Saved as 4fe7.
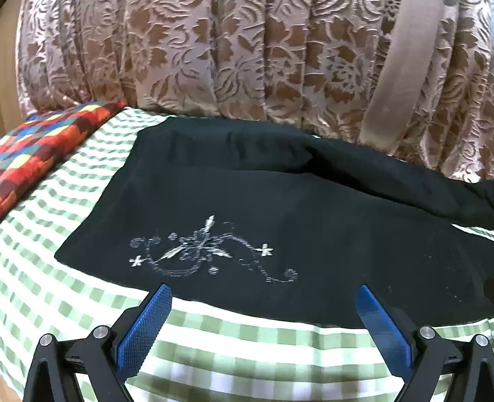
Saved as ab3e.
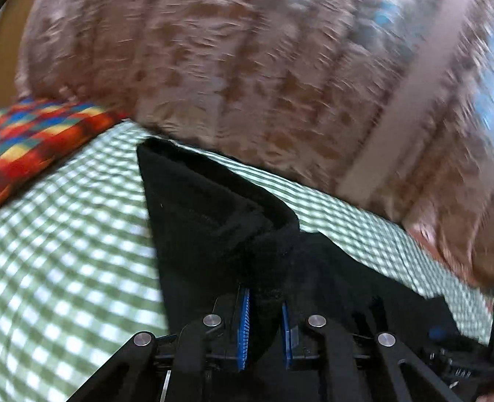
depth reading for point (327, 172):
536 mm
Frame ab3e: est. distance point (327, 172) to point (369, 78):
258 mm
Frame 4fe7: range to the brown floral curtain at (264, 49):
354 mm
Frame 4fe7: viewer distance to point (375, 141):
433 mm
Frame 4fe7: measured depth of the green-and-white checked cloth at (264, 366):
125 mm
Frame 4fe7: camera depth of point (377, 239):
225 mm
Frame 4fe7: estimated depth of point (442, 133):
365 mm
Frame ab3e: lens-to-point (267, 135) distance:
479 mm
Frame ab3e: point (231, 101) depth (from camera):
443 mm
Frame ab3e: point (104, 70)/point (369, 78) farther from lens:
point (104, 70)
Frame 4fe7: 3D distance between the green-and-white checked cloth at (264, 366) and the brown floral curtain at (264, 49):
459 mm
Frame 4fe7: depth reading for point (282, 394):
110 mm
